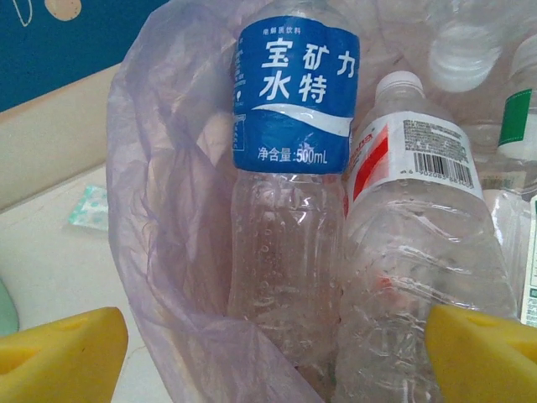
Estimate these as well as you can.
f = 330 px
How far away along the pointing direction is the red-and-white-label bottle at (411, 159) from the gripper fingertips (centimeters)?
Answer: about 7.8 cm
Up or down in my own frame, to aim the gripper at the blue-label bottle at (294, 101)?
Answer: up
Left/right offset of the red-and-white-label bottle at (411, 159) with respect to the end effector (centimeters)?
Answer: right 6.4 cm
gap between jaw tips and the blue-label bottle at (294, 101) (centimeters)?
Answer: about 8.9 cm
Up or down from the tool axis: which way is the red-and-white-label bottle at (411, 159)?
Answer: up
